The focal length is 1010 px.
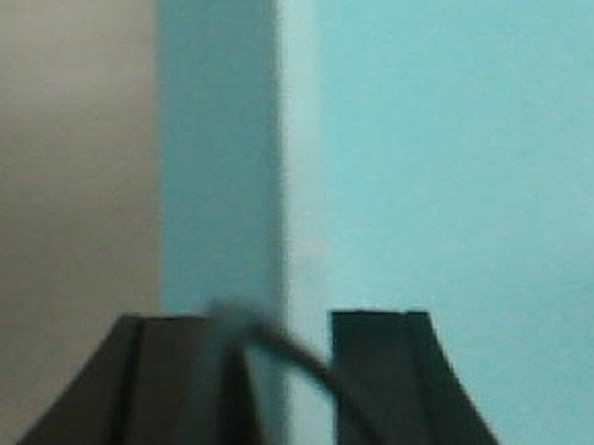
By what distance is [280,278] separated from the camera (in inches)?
3.94

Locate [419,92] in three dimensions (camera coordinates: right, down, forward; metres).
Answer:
(0.024, -0.026, 0.202)

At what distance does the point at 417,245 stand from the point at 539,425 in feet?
0.133

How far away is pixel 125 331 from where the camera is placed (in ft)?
0.335

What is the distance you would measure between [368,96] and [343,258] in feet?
0.106

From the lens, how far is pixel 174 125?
0.625 feet

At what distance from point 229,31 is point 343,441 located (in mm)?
58

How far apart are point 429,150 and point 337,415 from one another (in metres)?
0.117

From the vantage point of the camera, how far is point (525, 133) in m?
0.207

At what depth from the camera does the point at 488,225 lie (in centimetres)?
20.1

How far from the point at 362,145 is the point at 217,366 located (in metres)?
0.107

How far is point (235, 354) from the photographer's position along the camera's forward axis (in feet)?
0.335

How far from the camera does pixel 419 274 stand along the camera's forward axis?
0.195 m

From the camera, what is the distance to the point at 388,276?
0.635ft

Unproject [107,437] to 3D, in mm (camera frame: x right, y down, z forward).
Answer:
(-16, 17, 85)

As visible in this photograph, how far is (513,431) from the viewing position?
0.201 meters

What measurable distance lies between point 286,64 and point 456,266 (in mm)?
99

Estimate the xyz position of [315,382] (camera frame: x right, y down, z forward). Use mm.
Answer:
(2, 14, 94)
